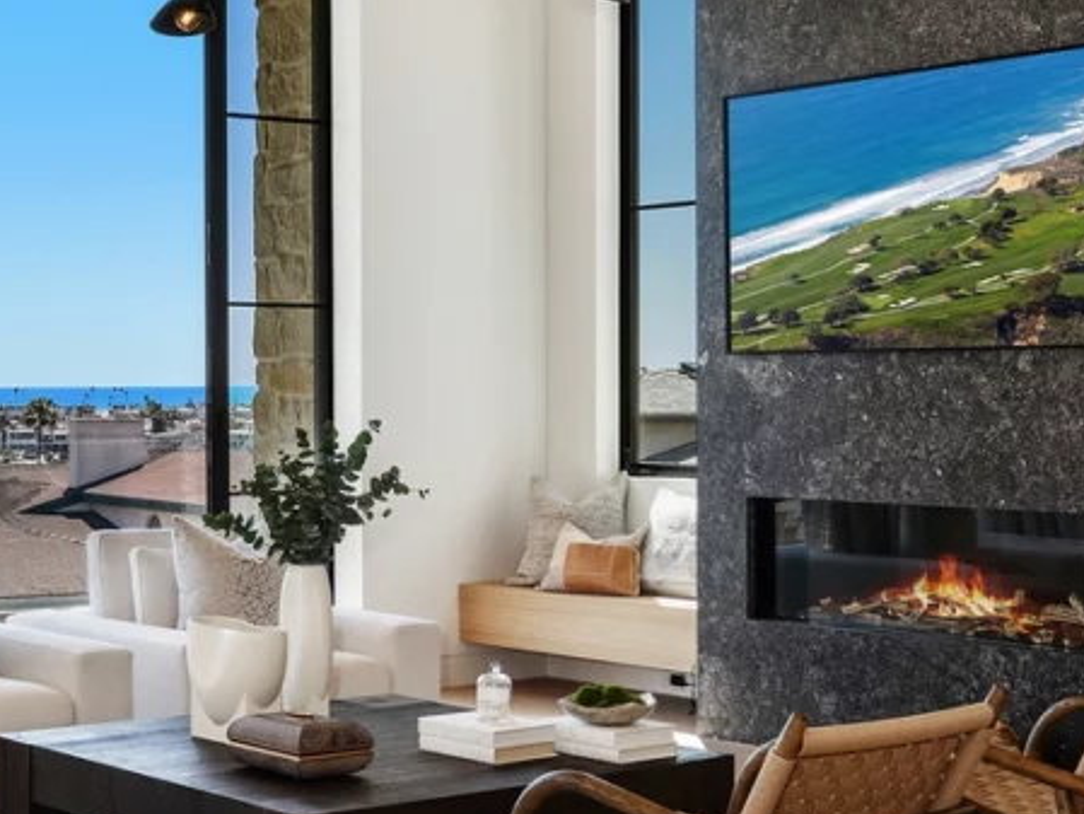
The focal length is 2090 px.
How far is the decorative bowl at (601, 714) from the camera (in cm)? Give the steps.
Edge pixels: (561, 707), (656, 703)
Real span ≈ 22.6 cm
Span in the image = sqrt((656 - 561)^2 + (707 - 703)^2) = 95 px
Distance from the camera = focal length * real span / span in the image = 2090 * 22.6 / 95 = 497.2 cm
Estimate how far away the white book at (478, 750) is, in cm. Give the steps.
Edge pixels: (419, 746), (555, 755)
Real span ≈ 32.3 cm
Span in the image = sqrt((555 - 419)^2 + (755 - 746)^2) = 136 px
Distance from the camera = focal length * real span / span in the image = 2090 * 32.3 / 136 = 496.4 cm
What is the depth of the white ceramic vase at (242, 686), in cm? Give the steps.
Edge pixels: (220, 617), (220, 742)
Real span ≈ 30.3 cm
Span in the image = 742 - 617 = 125 px
Distance from the camera = focal length * real span / span in the image = 2090 * 30.3 / 125 = 506.6 cm
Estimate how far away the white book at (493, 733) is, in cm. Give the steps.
Edge pixels: (419, 731), (552, 723)
Real span ≈ 31.7 cm
Span in the image = sqrt((552 - 419)^2 + (731 - 723)^2) = 133 px
Distance from the camera = focal length * real span / span in the image = 2090 * 31.7 / 133 = 498.1 cm
